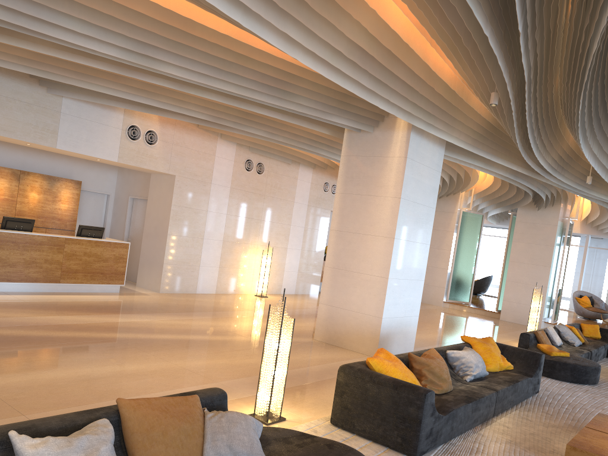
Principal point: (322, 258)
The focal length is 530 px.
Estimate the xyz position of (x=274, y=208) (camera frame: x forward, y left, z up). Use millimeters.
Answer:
(14051, 1287, 1326)

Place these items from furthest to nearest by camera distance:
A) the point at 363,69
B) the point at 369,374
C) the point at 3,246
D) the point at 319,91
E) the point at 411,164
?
1. the point at 3,246
2. the point at 411,164
3. the point at 319,91
4. the point at 363,69
5. the point at 369,374

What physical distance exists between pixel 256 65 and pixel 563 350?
7.42 m

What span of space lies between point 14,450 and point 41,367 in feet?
10.9

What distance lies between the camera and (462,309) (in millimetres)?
17632

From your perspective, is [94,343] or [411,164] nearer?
[94,343]

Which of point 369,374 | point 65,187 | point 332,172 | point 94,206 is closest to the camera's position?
point 369,374

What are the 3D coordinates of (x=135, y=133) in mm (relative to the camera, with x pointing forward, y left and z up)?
(10584, 3762, 2503)

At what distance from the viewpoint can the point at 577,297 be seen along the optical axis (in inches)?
771

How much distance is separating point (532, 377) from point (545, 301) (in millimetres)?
9695

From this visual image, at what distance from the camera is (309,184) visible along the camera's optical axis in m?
15.1

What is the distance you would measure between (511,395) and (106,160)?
8.33 m

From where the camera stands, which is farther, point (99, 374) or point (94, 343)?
point (94, 343)

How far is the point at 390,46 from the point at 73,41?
11.8 ft

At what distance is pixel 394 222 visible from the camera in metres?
8.11

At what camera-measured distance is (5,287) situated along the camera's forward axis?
9072mm

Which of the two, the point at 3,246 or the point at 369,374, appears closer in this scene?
the point at 369,374

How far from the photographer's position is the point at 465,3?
164 inches

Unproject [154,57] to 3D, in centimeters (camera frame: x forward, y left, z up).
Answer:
(657, 210, 250)

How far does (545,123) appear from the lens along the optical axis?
24.3ft

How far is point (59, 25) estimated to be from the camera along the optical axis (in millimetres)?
5915

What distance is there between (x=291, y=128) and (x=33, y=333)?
19.3 feet

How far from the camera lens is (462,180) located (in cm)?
1486
